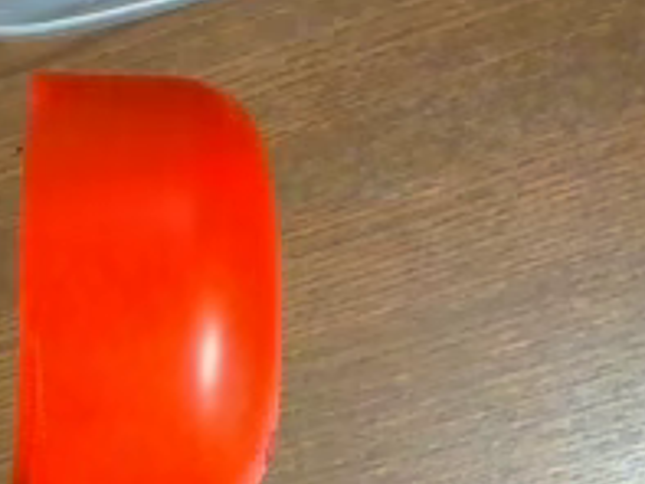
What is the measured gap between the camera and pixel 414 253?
0.303 meters

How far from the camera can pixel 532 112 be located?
310 mm

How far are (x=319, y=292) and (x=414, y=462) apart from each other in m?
0.052

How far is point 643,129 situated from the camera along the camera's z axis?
31.5 cm

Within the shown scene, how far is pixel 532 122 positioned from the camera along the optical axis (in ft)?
1.016

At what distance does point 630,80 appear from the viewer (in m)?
0.315

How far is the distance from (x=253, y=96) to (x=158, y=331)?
211 millimetres

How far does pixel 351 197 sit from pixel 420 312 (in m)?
0.036

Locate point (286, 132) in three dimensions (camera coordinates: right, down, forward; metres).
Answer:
(-0.011, -0.030, 0.298)

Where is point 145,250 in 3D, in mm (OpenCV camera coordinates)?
(-15, 1, 91)

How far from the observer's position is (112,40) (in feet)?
0.948

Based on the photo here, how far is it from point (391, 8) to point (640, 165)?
7.8cm

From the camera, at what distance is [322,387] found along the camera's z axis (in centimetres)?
29.8

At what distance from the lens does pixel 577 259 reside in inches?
12.25

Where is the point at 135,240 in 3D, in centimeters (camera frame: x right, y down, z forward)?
(-1.6, 0.0, 9.1)

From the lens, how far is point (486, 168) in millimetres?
307
